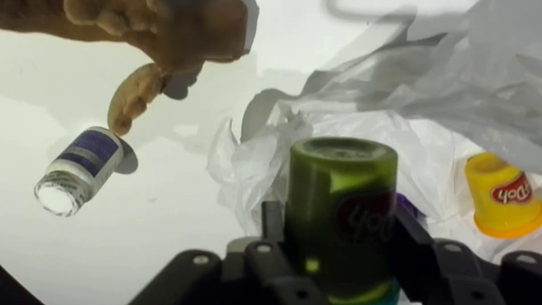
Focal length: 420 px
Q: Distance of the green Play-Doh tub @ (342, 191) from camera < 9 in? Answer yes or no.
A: Yes.
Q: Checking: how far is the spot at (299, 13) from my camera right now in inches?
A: Around 12.2 in.
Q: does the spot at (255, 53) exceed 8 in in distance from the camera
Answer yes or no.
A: Yes.
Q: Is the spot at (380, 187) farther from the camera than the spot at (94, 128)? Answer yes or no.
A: No.
